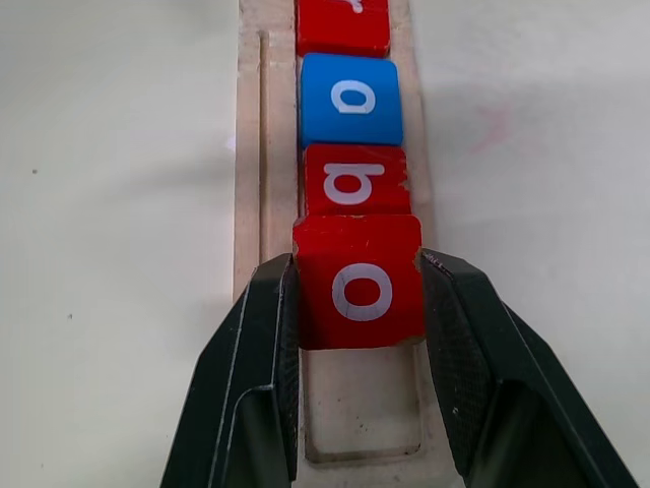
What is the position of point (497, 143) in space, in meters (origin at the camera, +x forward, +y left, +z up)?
(0.151, -0.067, 0.038)

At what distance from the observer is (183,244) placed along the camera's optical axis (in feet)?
0.420

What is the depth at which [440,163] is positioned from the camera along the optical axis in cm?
14.5

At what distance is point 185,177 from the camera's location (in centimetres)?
13.4

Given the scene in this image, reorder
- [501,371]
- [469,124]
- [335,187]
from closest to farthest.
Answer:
[501,371] < [335,187] < [469,124]

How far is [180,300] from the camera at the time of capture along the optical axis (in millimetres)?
123

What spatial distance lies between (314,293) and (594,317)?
0.344ft

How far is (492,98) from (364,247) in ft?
0.329

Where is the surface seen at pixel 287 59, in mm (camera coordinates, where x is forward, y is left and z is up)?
(139, 11, 64)

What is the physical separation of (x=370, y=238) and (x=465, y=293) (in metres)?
0.031

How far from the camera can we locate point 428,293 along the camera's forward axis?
0.092 meters

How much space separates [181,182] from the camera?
0.438ft

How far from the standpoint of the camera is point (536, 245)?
0.141 m

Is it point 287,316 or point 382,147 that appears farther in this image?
point 382,147

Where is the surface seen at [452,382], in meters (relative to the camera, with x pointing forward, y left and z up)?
(0.073, -0.024, -0.026)

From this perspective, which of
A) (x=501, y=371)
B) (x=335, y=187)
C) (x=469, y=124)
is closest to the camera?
(x=501, y=371)

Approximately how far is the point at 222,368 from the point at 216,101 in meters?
0.109

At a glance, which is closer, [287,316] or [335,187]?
[287,316]

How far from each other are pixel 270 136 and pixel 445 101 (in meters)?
0.071

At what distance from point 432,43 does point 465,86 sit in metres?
0.023

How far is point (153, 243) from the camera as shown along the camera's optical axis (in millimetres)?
127

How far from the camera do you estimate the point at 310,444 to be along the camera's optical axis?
0.108m

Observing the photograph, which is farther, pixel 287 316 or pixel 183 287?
pixel 183 287
